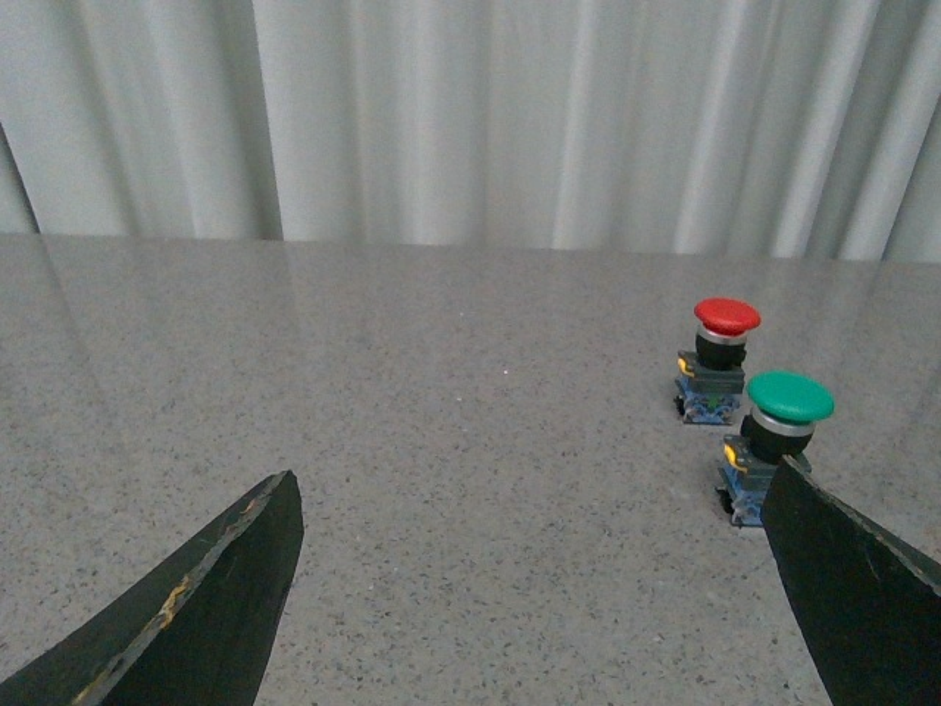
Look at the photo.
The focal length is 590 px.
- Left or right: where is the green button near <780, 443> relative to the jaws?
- Right
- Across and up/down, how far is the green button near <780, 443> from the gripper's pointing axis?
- Right by 135 millimetres / down by 103 millimetres
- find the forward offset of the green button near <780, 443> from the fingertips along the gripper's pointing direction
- Roughly 139 millimetres
